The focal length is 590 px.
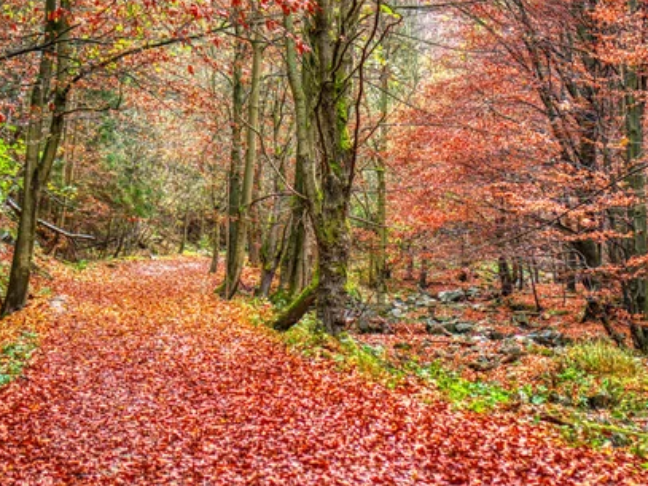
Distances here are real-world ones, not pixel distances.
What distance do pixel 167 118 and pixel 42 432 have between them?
2206cm

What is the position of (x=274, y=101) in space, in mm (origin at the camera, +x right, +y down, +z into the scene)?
(-1830, -5273, 22011)

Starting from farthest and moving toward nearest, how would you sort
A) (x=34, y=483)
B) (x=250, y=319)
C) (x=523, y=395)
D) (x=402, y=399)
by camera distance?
(x=250, y=319) > (x=523, y=395) > (x=402, y=399) > (x=34, y=483)

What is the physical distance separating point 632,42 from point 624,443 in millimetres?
9292

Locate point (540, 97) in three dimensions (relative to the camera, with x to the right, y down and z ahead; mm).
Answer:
(5786, -3872, 15684)

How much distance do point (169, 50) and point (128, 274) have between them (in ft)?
40.8

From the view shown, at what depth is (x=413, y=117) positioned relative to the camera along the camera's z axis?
1729cm

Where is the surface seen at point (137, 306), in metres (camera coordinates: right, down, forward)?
(-4.80, 1.64, 15.45)

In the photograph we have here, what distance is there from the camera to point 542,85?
48.3 feet

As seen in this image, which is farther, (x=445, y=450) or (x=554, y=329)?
(x=554, y=329)

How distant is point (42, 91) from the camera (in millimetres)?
12850

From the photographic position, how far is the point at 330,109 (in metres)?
10.4

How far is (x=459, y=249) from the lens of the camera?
1736cm

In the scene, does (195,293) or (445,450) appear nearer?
(445,450)

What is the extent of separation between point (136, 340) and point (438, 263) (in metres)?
9.87

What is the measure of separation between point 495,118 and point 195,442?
11.9 meters

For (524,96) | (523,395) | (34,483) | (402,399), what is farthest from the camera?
(524,96)

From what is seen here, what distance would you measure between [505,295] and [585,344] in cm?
934

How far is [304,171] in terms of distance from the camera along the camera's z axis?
11.5 metres

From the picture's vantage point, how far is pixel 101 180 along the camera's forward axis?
92.8 feet

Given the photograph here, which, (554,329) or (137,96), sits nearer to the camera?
(554,329)

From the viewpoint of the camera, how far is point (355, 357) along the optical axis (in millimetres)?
9289

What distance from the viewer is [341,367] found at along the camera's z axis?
8.88 m
